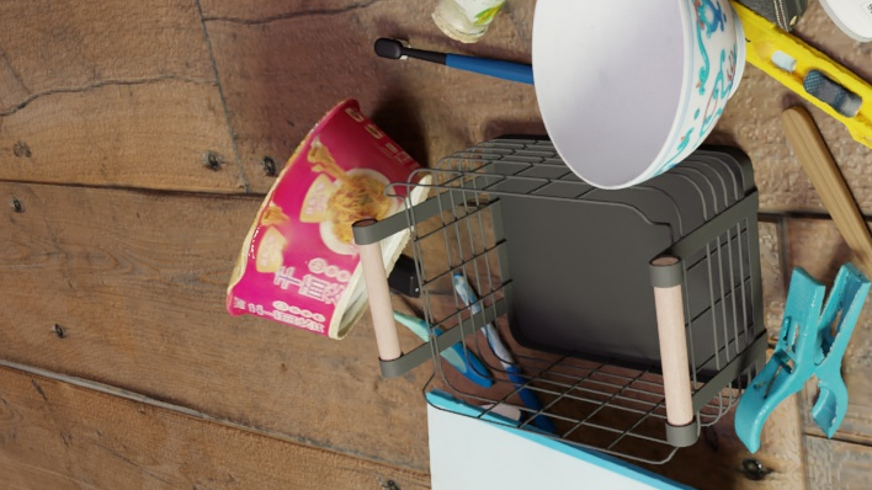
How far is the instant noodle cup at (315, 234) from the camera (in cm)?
80.9
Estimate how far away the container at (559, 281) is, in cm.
71.5
